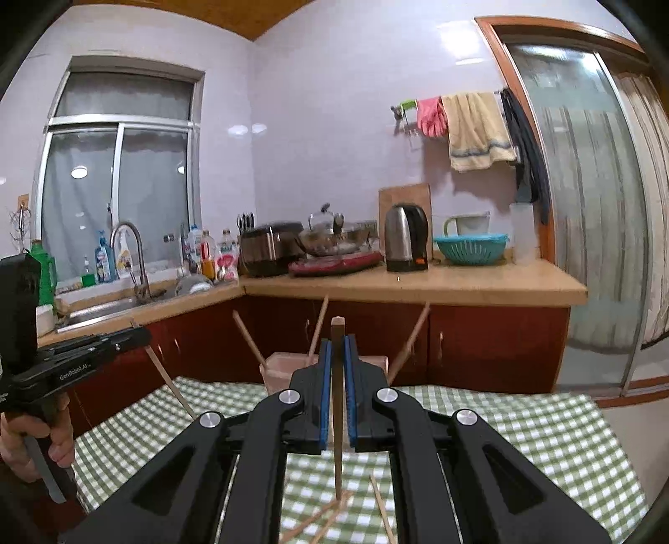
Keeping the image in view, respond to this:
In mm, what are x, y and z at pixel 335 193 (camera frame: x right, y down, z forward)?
(-6, -481, 1346)

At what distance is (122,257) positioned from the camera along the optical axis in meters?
1.008

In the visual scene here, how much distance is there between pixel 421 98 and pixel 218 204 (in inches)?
53.05

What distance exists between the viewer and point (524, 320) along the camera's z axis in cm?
47.1

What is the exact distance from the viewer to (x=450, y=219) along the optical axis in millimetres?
867

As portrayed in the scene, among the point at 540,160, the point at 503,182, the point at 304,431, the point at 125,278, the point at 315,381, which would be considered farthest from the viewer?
the point at 125,278

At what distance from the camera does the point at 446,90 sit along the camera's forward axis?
885 mm

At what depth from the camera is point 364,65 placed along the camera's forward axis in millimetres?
1064

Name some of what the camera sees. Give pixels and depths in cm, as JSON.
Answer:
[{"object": "cloth-covered counter", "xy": [523, 427], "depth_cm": 29.4}]

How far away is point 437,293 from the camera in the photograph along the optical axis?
1.883 ft

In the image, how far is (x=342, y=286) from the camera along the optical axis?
736 millimetres

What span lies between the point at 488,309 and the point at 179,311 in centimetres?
92.3

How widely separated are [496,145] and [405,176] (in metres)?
0.472

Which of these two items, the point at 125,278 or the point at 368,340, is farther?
the point at 125,278

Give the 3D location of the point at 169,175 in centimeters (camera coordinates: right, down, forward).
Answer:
(-112.3, -72.1, 135.1)

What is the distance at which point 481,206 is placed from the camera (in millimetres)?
950

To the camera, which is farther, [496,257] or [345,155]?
[345,155]
